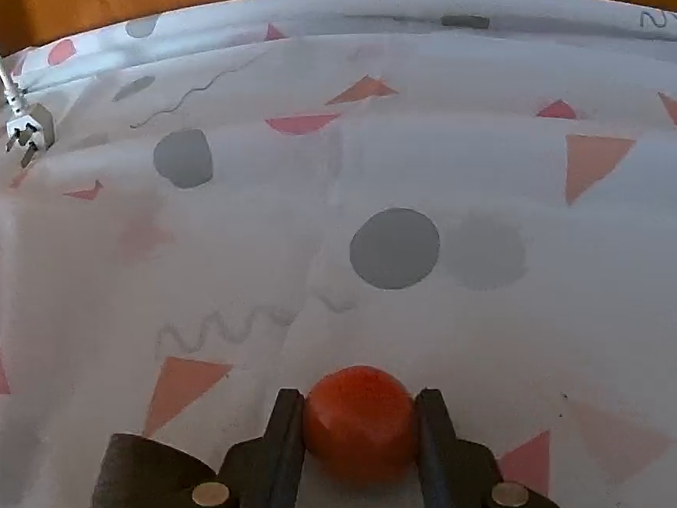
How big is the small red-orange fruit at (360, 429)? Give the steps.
Actual span ≈ 3.0 cm
Endpoints: (356, 365), (364, 487)
Apparent span = √((364 − 356)² + (487 − 365)²) = 122 px
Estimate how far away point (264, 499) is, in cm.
8.0
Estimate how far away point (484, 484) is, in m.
0.09
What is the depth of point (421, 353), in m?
0.14
